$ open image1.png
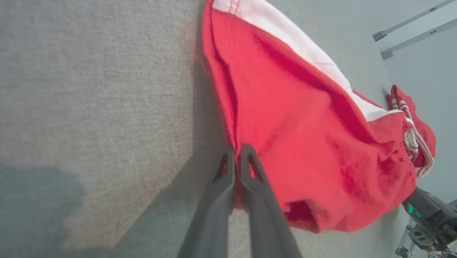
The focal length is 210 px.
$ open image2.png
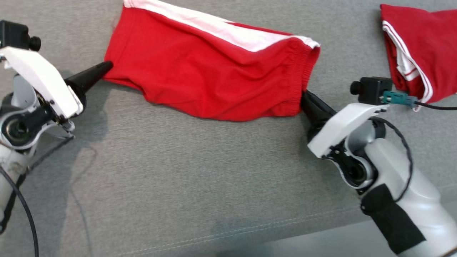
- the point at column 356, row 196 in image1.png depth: 17.9 cm.
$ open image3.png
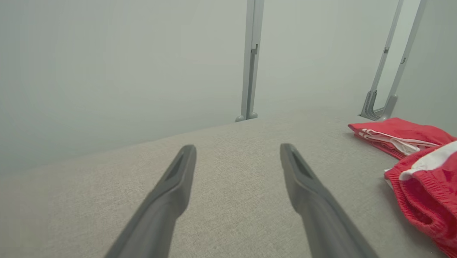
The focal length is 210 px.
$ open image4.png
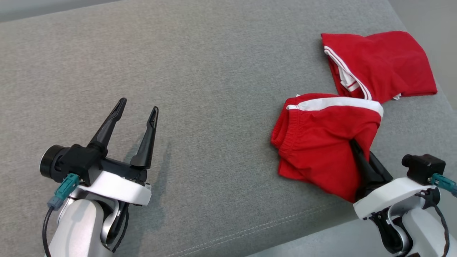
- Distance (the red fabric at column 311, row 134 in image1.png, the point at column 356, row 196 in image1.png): 7.4 cm.
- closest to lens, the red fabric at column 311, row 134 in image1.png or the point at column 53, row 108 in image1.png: The point at column 53, row 108 in image1.png.
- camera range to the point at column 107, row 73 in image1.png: 10.9 cm.
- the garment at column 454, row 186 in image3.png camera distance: 19.6 cm.
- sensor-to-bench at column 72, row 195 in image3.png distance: 26.1 cm.
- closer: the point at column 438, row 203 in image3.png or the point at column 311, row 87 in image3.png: The point at column 438, row 203 in image3.png.
